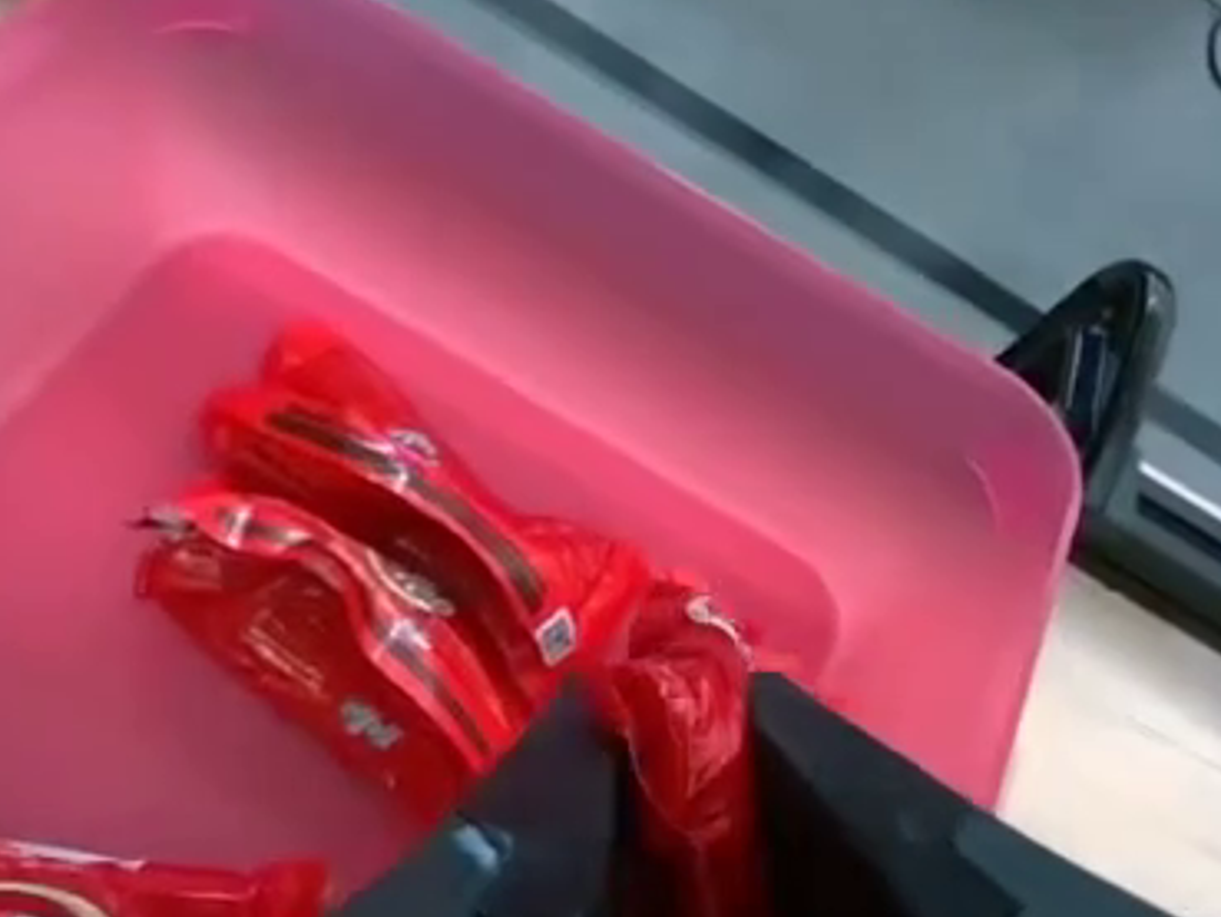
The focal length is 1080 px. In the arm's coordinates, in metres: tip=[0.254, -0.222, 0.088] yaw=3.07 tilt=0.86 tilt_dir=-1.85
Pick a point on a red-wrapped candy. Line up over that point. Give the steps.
Red-wrapped candy: pixel (683, 782)
Where the gripper would land: (526, 883)
Gap right in the image: about -0.008 m, ignoring height (the point only appears right of the landing spot because of the viewpoint)
Gap up in the image: about -0.011 m, ignoring height (the point only appears above the landing spot because of the viewpoint)
Image right, in the arm's axes = (cos(yaw), sin(yaw)) = (cos(3.07), sin(3.07)) = (-0.997, 0.072)
Image up, in the arm's axes = (-sin(yaw), cos(yaw)) = (-0.072, -0.997)
Move = gap right * image right + gap up * image up = -0.008 * (-0.997, 0.072) + (-0.011) * (-0.072, -0.997) = (0.009, 0.010) m
Goal = tip + move = (0.254, -0.222) + (0.009, 0.010) = (0.263, -0.212) m
Distance to move = sqrt(0.009^2 + 0.010^2) = 0.013 m
Already lined up (within 0.02 m)? 0.013 < 0.02, so yes
